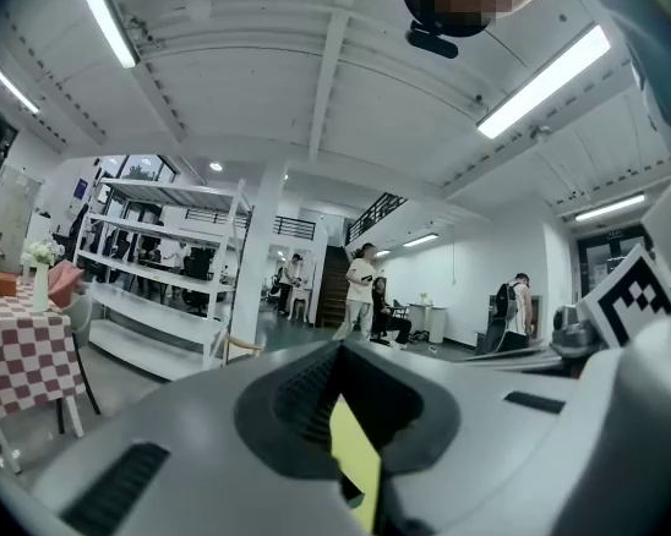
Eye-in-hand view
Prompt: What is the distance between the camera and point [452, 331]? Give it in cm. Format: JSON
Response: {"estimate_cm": 329.9}

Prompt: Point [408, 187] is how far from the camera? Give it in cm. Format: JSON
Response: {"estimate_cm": 229.1}

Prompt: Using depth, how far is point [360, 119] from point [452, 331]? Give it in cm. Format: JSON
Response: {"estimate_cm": 393.6}

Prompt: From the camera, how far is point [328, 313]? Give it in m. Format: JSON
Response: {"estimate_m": 4.053}

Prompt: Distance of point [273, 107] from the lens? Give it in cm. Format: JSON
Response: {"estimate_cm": 141.1}

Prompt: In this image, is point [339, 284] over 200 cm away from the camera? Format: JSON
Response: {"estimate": true}

